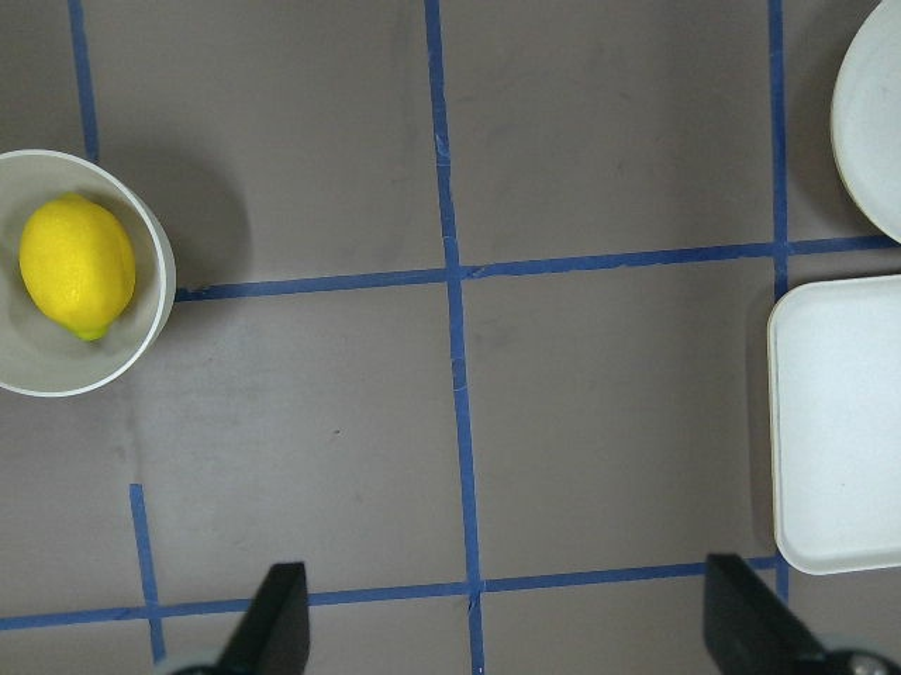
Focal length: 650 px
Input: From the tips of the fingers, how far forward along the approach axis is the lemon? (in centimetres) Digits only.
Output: 26.5
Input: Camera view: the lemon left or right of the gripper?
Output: left
